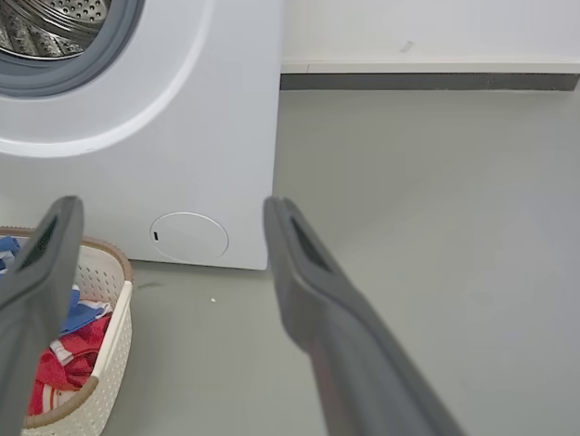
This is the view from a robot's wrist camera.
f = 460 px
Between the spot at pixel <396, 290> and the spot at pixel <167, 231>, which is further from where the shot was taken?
the spot at pixel <396, 290>
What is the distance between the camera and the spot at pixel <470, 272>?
785 millimetres
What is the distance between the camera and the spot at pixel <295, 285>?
94 millimetres
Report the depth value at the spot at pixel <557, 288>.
778 millimetres
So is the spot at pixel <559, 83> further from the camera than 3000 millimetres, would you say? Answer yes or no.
no
